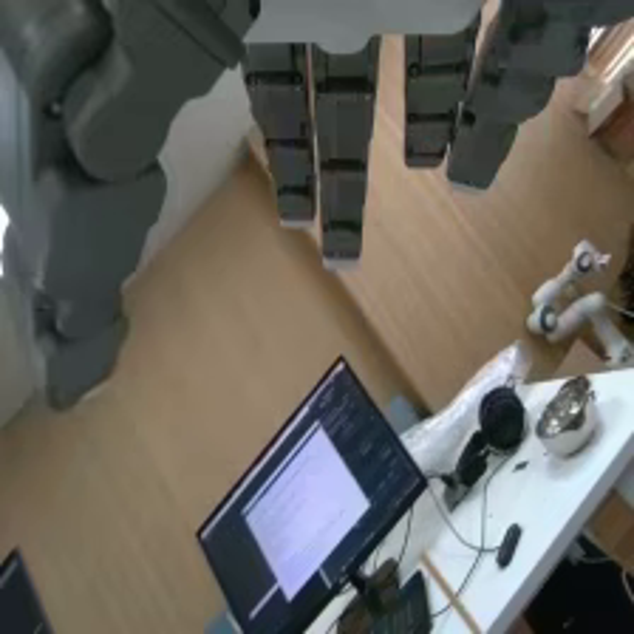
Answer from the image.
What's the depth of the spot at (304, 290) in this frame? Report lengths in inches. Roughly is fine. Somewhere near 110 in.
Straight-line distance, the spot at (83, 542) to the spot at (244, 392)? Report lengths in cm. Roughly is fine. About 127 cm apart.
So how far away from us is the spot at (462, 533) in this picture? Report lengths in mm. The depth is 775 mm.
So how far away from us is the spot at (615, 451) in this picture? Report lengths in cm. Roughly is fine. Roughly 59 cm.
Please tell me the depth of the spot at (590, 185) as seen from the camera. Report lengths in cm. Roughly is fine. Somewhere near 277 cm.
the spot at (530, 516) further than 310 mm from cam Yes.
